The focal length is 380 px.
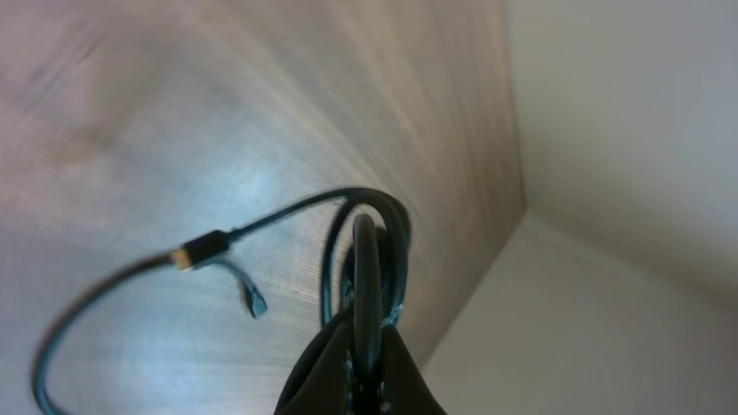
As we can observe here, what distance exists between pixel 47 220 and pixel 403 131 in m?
0.291

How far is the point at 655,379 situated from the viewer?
740 millimetres

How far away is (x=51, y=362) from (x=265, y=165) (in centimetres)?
17.8

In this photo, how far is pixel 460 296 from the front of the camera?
0.861m

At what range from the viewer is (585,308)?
0.831 m

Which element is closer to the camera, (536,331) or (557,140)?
(557,140)

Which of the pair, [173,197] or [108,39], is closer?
[108,39]

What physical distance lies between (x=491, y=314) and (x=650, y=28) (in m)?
0.709

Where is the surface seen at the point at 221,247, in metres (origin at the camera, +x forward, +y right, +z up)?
(0.275, -0.109, -0.028)

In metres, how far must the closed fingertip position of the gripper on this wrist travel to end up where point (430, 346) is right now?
0.831

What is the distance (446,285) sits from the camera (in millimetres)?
736

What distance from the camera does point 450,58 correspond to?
384 millimetres

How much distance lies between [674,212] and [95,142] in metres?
0.714

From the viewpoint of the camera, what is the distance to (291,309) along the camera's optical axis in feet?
1.264

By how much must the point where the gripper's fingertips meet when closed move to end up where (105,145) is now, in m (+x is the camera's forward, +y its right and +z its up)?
(0.097, -0.136, 0.066)

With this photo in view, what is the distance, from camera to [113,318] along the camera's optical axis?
0.242m

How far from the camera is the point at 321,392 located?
0.060 m

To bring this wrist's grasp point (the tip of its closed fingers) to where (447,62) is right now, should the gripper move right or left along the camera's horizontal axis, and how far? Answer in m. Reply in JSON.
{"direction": "right", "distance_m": 0.082}

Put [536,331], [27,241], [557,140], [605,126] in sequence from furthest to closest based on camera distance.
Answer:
[536,331], [557,140], [605,126], [27,241]

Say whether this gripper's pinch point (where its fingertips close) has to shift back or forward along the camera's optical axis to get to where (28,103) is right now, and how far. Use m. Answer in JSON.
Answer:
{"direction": "forward", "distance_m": 0.068}

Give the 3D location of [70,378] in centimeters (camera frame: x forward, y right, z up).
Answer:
(23.8, -19.3, -11.0)

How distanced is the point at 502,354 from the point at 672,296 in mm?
374

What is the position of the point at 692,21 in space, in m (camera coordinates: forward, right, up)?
(0.307, 0.268, 0.156)

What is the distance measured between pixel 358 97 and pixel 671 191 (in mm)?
493

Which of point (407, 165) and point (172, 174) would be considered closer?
point (172, 174)

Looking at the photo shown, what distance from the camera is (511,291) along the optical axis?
0.905 meters

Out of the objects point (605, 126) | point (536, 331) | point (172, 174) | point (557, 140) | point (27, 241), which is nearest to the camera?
point (27, 241)
